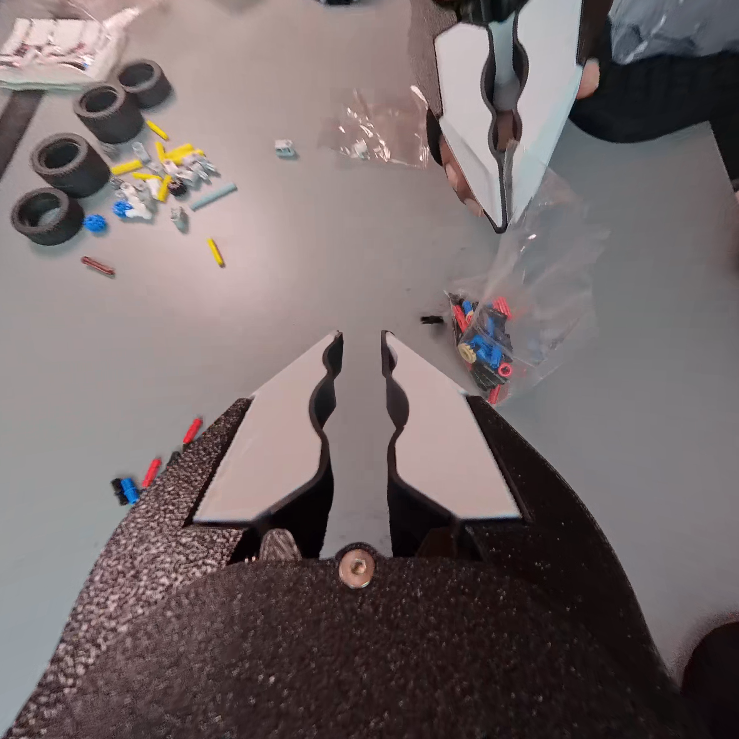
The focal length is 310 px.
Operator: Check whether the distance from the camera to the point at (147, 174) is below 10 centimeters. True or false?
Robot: false
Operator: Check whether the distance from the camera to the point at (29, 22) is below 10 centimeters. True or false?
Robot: false
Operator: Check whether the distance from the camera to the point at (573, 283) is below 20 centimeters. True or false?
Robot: true
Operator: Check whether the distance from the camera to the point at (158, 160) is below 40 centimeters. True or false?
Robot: true
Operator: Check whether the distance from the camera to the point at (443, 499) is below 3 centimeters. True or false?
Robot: false
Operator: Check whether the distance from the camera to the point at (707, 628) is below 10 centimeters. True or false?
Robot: false
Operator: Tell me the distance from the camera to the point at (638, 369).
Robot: 19.8 centimeters
